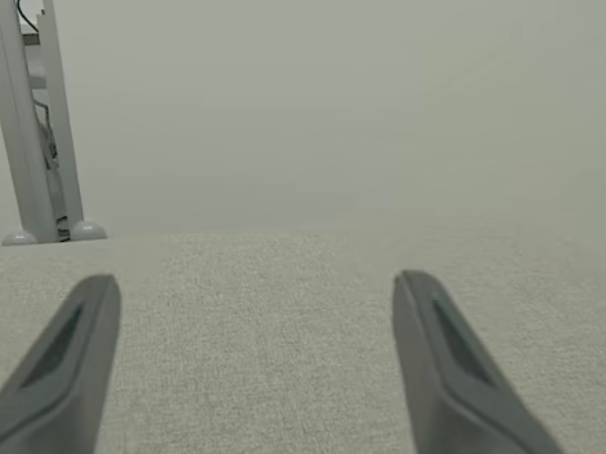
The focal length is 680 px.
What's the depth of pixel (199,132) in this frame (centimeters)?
73.4 centimeters
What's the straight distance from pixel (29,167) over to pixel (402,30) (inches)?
16.6 inches
